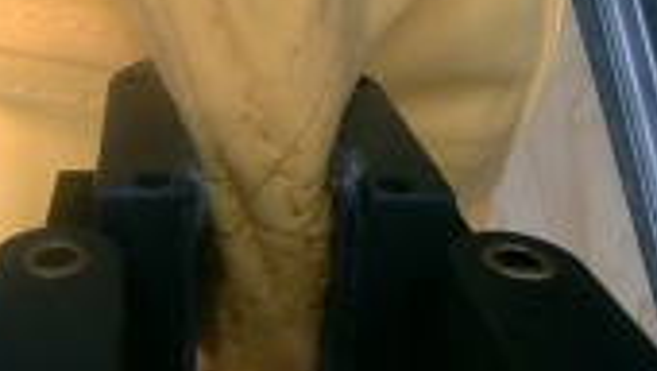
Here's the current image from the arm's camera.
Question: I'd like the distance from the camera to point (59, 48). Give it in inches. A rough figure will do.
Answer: 4 inches.

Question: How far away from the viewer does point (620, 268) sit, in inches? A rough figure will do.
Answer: 22 inches.

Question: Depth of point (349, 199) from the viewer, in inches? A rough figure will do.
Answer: 3 inches.

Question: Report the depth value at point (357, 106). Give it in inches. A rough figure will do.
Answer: 4 inches.

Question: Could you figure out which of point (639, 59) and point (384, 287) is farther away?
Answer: Point (639, 59).

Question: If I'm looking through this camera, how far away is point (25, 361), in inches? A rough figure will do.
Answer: 2 inches.

